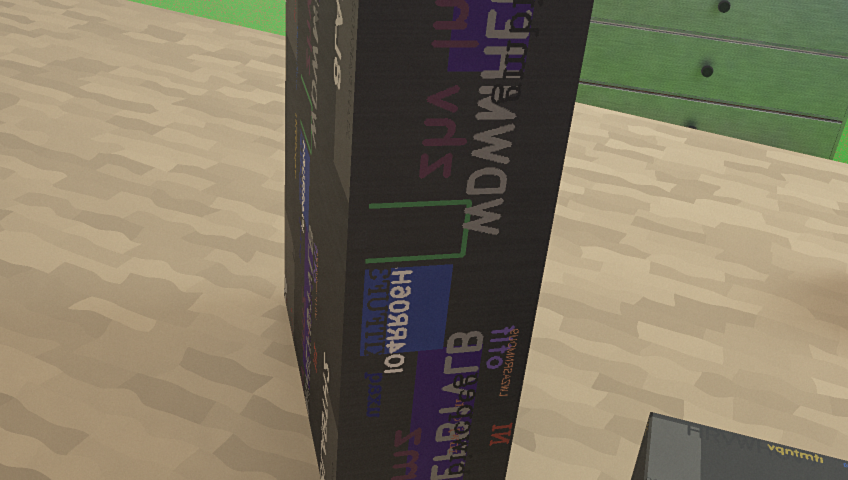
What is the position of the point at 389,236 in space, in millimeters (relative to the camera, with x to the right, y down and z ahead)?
(-10, -1, 251)

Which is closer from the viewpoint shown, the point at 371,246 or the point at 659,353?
the point at 371,246

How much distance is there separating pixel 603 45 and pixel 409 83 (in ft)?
6.33

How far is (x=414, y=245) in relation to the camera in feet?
0.83

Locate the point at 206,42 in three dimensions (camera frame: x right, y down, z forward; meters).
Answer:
(-0.193, -0.175, 0.766)

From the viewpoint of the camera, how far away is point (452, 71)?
22.9cm

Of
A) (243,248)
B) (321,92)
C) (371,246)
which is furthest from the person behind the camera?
(243,248)

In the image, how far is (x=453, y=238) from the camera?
25.7cm

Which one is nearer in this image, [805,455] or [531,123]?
[531,123]

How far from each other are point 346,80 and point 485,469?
0.505 feet

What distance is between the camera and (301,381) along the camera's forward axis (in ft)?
1.26

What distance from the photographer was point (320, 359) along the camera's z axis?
31.8 cm

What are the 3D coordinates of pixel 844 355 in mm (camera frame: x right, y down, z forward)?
(213, 59, 439)

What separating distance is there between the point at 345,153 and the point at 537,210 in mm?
60

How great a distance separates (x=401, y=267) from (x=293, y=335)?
163 mm

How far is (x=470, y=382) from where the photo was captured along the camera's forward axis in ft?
0.94

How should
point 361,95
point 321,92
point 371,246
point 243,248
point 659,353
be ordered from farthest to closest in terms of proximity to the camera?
point 243,248 > point 659,353 > point 321,92 > point 371,246 > point 361,95

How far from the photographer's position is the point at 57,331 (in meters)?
0.40

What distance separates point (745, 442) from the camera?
0.27 m

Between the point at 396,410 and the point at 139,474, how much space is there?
114 millimetres

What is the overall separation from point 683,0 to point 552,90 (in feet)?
6.20

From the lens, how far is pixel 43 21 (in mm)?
777
